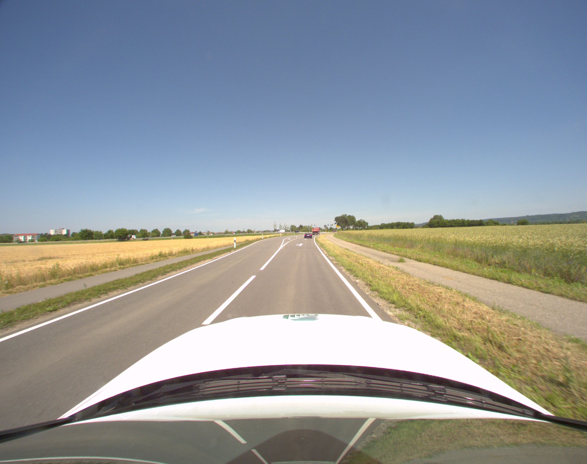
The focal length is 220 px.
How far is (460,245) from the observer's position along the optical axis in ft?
40.1

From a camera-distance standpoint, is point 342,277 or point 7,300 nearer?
point 342,277

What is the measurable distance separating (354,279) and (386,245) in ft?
46.8

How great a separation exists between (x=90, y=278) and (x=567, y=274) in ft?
65.5

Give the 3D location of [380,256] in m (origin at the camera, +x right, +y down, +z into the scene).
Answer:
(5.39, 1.65, 14.31)

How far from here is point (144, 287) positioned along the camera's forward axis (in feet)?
20.6

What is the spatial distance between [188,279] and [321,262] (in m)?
6.02

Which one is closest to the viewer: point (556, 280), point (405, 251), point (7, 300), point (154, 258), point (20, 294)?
point (556, 280)

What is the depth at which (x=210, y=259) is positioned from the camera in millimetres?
12567

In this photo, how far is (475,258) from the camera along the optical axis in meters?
10.7

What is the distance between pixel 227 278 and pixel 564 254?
37.2 feet

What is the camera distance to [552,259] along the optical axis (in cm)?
787

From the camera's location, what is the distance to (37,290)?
29.8 ft

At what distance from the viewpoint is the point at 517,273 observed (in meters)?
7.81

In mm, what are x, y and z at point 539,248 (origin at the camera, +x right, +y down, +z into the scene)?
(9303, 662, 8444)

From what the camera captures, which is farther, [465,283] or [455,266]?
[455,266]

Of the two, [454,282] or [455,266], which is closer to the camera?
[454,282]

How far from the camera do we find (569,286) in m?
6.00

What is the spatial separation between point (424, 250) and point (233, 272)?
12.1 m

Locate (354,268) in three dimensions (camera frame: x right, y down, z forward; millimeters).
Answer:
(2204, 1449, 8527)

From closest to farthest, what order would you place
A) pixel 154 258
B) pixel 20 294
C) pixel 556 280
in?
pixel 556 280 → pixel 20 294 → pixel 154 258

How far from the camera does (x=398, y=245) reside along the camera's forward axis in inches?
752

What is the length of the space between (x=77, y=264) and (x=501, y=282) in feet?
66.7
